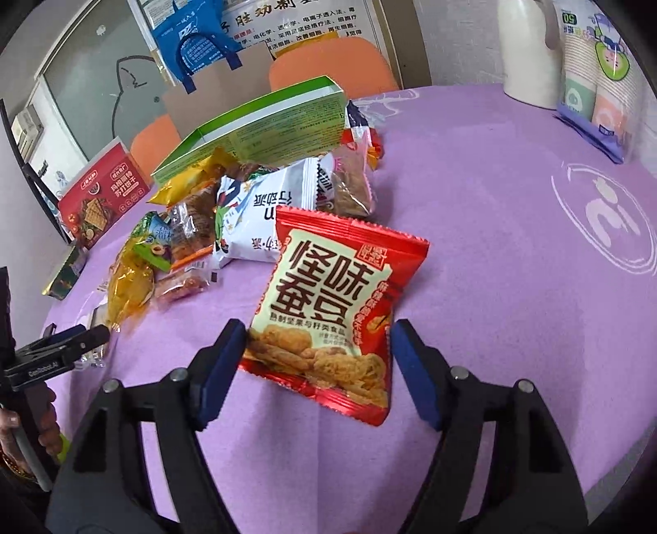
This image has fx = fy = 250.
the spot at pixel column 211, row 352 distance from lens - 8.5 centimetres
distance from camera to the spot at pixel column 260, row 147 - 27.8 centimetres
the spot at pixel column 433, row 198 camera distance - 17.9 centimetres
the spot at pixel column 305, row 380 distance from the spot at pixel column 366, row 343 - 3.4 centimetres
